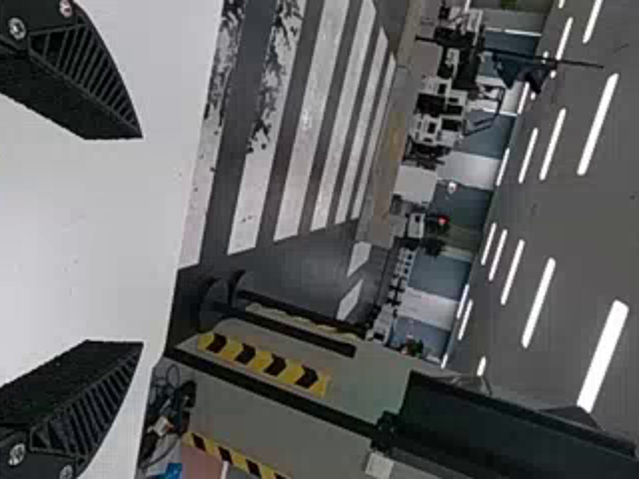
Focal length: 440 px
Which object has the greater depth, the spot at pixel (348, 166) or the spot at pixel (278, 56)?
spot at pixel (348, 166)
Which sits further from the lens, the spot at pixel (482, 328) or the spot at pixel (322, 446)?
spot at pixel (482, 328)
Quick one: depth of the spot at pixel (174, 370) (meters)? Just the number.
2.4
